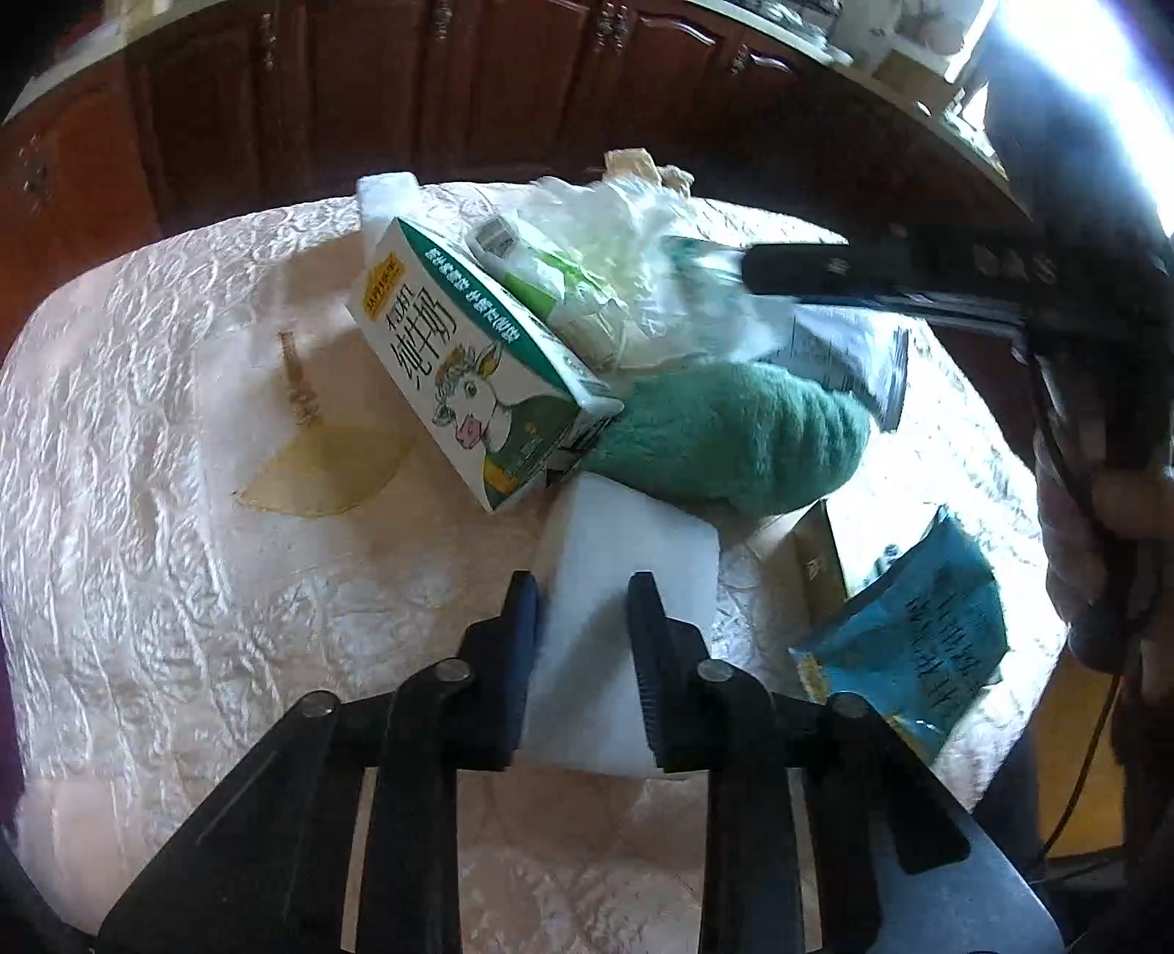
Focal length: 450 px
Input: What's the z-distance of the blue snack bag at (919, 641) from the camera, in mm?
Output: About 113mm.
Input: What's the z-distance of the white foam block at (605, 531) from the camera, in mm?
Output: About 135mm.
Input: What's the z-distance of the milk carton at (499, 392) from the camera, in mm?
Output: About 132mm.
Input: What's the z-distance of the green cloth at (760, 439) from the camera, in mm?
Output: About 147mm.
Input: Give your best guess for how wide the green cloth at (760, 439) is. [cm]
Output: About 4.9cm.
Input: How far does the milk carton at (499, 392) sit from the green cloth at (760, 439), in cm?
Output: About 8.9cm.
